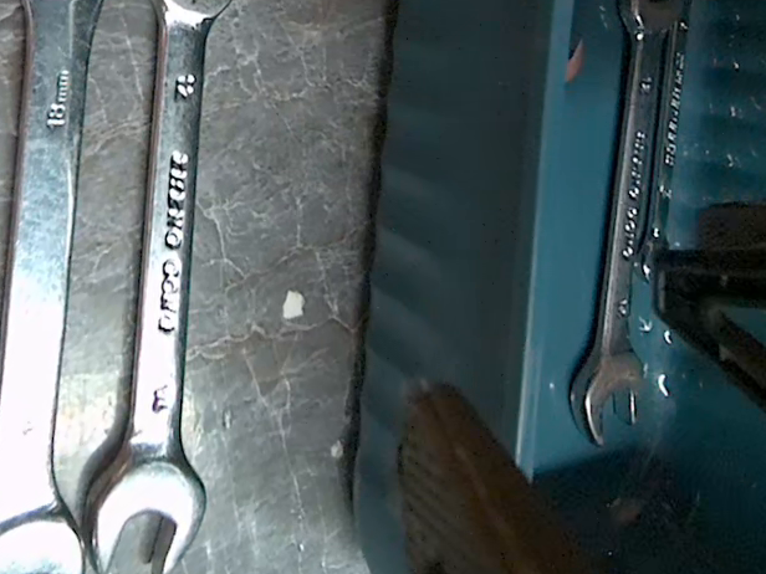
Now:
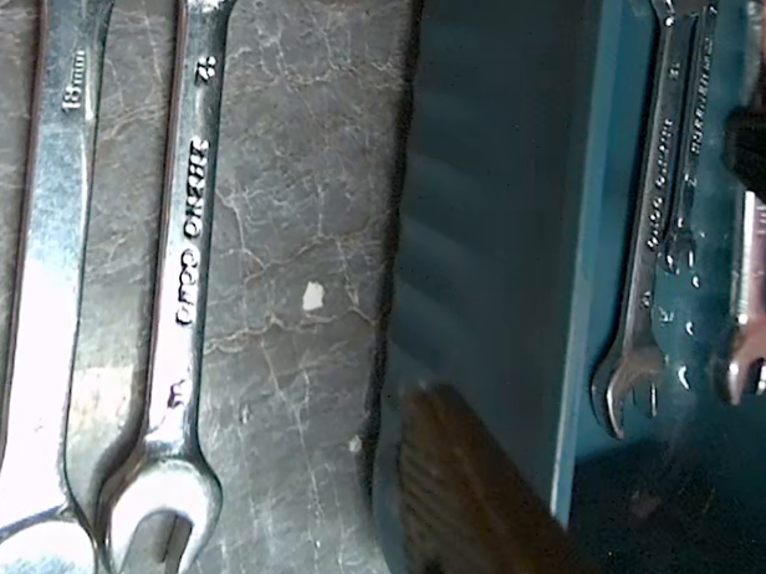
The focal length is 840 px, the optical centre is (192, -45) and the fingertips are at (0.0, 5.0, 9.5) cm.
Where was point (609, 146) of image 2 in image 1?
[572, 163]
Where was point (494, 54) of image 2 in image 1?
[459, 73]
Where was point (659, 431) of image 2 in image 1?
[640, 438]
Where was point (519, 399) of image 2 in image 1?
[484, 400]
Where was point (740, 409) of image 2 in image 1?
[719, 416]
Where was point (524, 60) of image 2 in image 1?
[485, 80]
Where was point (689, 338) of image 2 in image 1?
[667, 347]
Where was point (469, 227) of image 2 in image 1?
[440, 239]
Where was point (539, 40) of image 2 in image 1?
[498, 62]
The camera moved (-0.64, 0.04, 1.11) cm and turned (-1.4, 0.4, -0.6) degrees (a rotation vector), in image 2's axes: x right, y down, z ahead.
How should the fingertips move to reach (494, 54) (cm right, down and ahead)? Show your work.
Same point in image 1: (459, 73)
Lens distortion: small
Without the rotation = (459, 73) rotated by (1.4, -0.4, 0.6) degrees = (451, 55)
Parallax in x = 451 - 494 = -43 px
Pixels from centre = 451 - 192 = 259 px
Depth = (focal length * move right - pixels from centre * move ahead) / parallax = (840 * (-0.64) - 259 * 1.11) / (-43) = (-537.6 - 287.49) / (-43) = -825.09 / (-43) = 19.2 cm
Right of the camera ~ 6.9 cm
Down from the camera ~ 2.1 cm
From the fingertips = (right, down, depth) - fingertips = (6.9, 2.1, 19.2) - (0.0, 5.0, 9.5) = (6.9, -2.9, 9.7) cm
Would the fingertips close on that exact spot? no
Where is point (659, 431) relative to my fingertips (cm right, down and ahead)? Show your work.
Same point in image 1: (640, 438)
Lens distortion: small
Without the rotation = (640, 438) rotated by (1.4, -0.4, 0.6) degrees = (622, 414)
Parallax in x = 622 - 659 = -37 px
Pixels from centre = 622 - 192 = 430 px
Depth = (focal length * move right - pixels from centre * move ahead) / parallax = (840 * (-0.64) - 430 * 1.11) / (-37) = (-537.6 - 477.3) / (-37) = -1014.9 / (-37) = 27.4 cm
Right of the camera ~ 15.3 cm
Down from the camera ~ 14.6 cm
From the fingertips = (right, down, depth) - fingertips = (15.3, 14.6, 27.4) - (0.0, 5.0, 9.5) = (15.3, 9.6, 17.9) cm
Would the fingertips close on that exact spot? no
